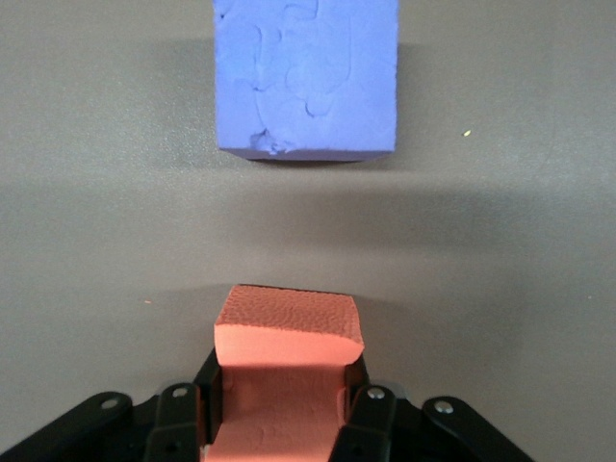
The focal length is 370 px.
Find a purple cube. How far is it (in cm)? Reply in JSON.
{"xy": [306, 76], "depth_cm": 12.5}
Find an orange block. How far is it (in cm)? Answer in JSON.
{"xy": [287, 332], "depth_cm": 13.6}
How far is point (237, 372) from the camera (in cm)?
13.9
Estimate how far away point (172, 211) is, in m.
0.19
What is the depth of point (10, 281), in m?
0.19
